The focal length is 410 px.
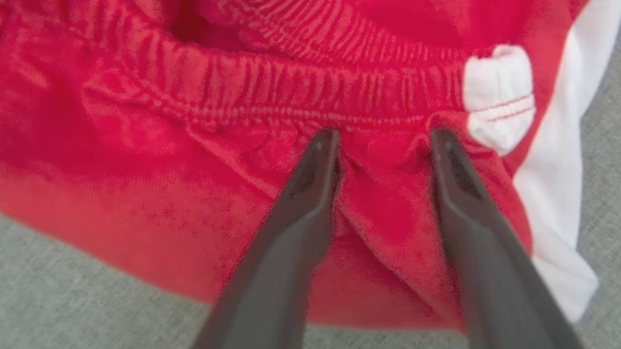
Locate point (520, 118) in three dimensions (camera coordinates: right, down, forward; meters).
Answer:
(0.054, -0.014, 0.095)

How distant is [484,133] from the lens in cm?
9.6

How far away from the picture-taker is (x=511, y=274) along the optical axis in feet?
0.21

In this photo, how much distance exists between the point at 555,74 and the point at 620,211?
50 millimetres

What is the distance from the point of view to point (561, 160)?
0.10 metres

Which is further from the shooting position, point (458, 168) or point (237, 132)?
point (237, 132)

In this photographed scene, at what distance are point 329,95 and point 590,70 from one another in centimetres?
6.9

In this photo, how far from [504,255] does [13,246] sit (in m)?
0.15

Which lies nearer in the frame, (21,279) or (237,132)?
(237,132)

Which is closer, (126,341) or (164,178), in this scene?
(164,178)

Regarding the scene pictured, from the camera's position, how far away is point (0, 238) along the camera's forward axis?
0.507ft

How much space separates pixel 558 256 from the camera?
0.10m

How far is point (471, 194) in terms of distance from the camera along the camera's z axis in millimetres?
79

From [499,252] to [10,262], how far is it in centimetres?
15.6

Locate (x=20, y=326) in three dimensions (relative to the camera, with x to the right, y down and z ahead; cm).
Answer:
(-9.2, 4.8, 15.5)

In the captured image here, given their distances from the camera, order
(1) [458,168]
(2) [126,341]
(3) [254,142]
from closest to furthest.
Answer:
(1) [458,168]
(3) [254,142]
(2) [126,341]

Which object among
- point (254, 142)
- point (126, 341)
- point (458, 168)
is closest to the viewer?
point (458, 168)

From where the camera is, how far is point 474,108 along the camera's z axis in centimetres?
9.6

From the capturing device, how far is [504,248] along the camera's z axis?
0.07 m

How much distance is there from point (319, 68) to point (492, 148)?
49mm

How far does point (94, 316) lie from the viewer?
0.483 feet

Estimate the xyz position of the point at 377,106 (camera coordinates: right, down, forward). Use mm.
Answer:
(17, -17, 99)

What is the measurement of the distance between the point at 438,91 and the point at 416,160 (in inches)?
0.73
